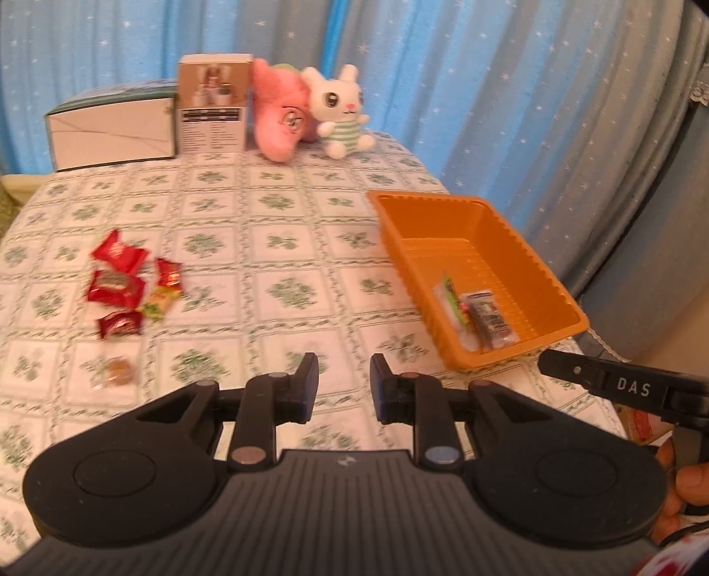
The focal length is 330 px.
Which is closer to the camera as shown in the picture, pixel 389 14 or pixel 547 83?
pixel 389 14

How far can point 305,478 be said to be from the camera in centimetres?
5.4

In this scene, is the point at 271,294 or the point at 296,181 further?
the point at 296,181

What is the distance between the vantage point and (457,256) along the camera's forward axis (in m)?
0.48

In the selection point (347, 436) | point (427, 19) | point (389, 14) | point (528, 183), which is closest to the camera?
point (347, 436)

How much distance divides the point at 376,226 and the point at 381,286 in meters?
0.13

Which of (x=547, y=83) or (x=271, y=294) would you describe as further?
(x=547, y=83)

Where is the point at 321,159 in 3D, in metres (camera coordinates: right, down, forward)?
(-0.047, -0.240, 0.626)

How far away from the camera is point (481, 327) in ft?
1.19

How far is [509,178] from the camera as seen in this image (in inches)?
39.07

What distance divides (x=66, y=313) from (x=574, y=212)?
4.555 feet

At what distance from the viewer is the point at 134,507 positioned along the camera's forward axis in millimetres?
39

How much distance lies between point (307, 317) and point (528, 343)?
0.759 feet

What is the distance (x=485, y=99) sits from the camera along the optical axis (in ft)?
2.59

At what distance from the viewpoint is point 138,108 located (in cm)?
44.5

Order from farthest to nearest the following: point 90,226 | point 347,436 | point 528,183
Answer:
point 528,183 → point 90,226 → point 347,436

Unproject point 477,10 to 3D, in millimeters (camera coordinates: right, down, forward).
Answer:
(349, -717, 607)

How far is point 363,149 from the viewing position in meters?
0.65

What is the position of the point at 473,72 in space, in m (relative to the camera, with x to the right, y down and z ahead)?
(0.358, -0.581, 0.744)

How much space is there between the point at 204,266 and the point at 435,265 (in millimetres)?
307

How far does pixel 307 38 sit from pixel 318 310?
2.143 ft

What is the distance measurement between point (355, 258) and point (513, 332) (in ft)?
0.73

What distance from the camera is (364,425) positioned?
0.27 metres
